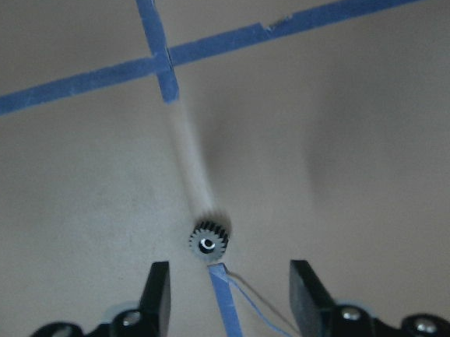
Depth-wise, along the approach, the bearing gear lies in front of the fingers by 56 mm.
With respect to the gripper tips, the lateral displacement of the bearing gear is 8 mm to the left.
